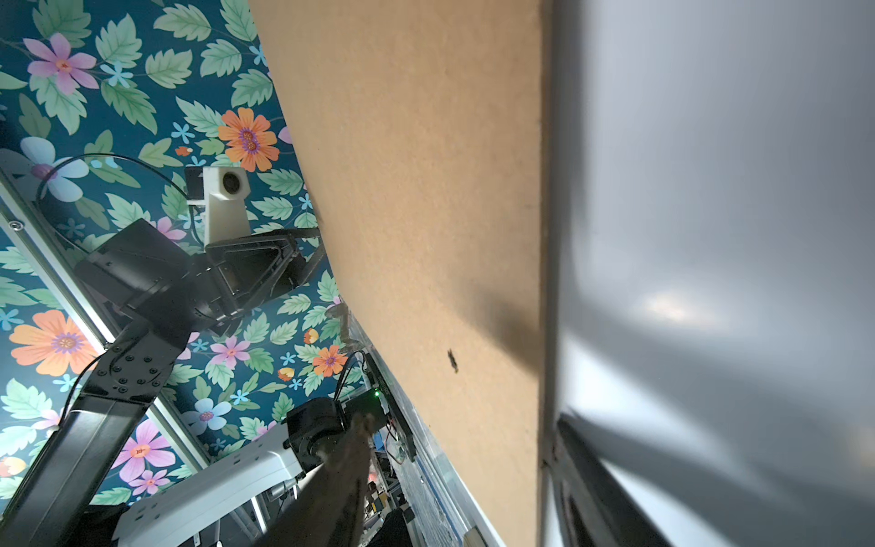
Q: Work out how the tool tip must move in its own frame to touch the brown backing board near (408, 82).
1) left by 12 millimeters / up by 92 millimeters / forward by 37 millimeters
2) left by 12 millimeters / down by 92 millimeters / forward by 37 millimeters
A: 1
